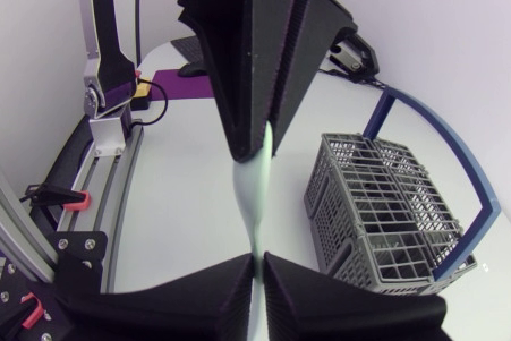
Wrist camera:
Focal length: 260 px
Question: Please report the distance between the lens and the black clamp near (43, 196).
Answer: Around 0.251m.

